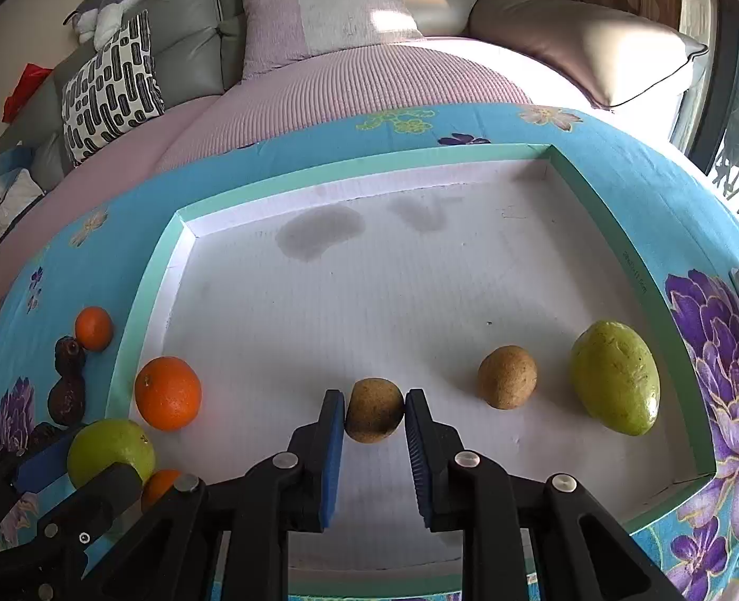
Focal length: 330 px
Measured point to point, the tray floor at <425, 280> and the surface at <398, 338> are 0.04 m apart.
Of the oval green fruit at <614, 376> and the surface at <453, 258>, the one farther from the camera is the surface at <453, 258>.
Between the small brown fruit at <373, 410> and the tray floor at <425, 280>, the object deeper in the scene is the tray floor.
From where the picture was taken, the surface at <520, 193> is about 0.21 m away.
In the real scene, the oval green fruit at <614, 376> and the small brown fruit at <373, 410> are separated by 0.09 m, point to point.
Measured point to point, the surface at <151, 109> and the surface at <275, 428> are 0.93 m apart.
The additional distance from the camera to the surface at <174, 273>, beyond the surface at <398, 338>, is 0.05 m.
